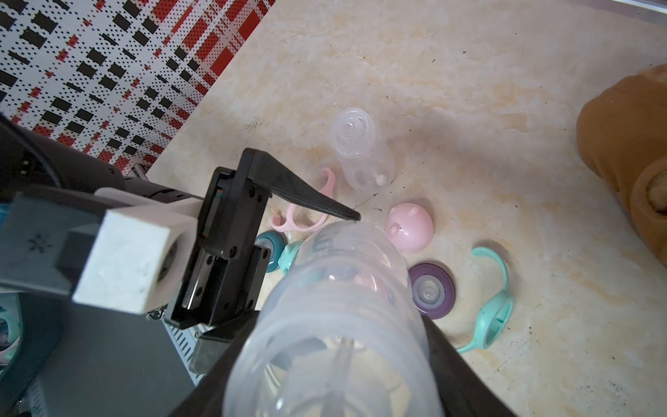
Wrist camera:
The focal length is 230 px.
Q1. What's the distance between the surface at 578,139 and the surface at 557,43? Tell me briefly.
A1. Just about 15.7 cm.

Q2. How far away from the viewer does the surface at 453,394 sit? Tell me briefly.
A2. 6.2 cm from the camera.

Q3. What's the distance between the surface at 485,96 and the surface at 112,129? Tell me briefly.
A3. 75.1 cm

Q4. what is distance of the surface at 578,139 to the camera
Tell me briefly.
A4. Close to 30.1 cm.

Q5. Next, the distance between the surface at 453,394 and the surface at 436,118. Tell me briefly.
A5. Just about 39.2 cm.

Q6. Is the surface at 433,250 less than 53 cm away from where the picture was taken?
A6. yes

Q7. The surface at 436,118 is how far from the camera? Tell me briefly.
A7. Depth: 38.4 cm.

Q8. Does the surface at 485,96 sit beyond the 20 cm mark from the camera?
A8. yes

